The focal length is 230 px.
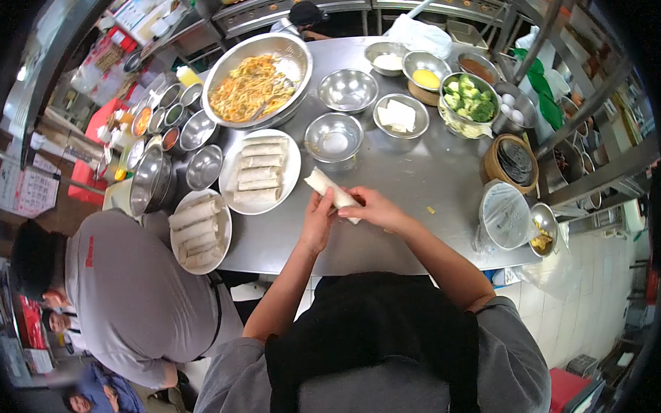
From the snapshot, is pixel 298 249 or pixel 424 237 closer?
pixel 424 237

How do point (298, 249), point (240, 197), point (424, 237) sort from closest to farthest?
point (424, 237), point (298, 249), point (240, 197)

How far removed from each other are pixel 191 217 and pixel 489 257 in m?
0.84

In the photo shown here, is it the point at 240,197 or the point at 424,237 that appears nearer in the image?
the point at 424,237

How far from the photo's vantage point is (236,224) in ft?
1.99

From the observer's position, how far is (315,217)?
17.53 inches

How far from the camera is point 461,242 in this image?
513mm

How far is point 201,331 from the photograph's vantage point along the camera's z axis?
0.51 meters

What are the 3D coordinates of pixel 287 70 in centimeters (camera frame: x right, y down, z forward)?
(-13.1, -43.3, 61.8)

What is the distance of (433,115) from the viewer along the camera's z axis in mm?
631

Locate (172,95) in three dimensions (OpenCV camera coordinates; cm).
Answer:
(-73.2, -53.8, 78.8)

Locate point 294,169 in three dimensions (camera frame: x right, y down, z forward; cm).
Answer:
(-9.5, -9.8, 59.0)

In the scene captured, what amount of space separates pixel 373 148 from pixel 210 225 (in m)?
0.49

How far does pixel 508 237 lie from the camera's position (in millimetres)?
443

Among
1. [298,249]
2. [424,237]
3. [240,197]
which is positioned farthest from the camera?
[240,197]

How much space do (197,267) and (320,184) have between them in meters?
0.43

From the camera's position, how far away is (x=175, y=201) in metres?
0.69

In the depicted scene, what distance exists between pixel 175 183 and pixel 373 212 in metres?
0.70

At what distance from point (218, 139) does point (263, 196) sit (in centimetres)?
30.2

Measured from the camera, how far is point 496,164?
0.49 meters

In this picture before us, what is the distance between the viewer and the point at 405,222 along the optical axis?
0.40m

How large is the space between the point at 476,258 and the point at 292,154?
0.57m
